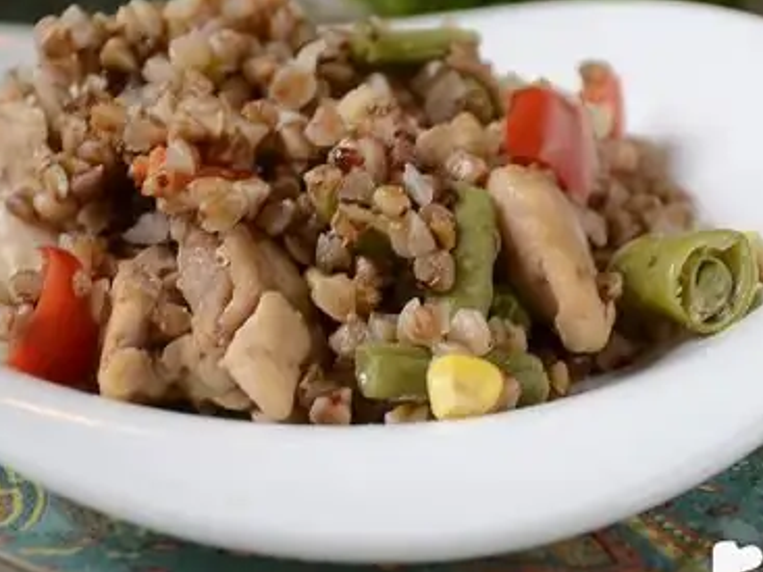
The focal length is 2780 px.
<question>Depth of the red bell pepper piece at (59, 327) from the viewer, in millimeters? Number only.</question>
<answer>459</answer>
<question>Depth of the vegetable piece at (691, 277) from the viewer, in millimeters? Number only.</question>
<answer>462</answer>
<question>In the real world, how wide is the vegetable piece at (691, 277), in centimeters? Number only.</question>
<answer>1.6</answer>
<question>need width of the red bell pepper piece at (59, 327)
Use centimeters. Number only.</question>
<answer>1.3</answer>
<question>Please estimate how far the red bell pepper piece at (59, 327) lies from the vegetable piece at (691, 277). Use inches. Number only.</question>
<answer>4.1</answer>
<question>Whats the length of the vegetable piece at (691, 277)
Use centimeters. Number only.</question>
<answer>2.4</answer>
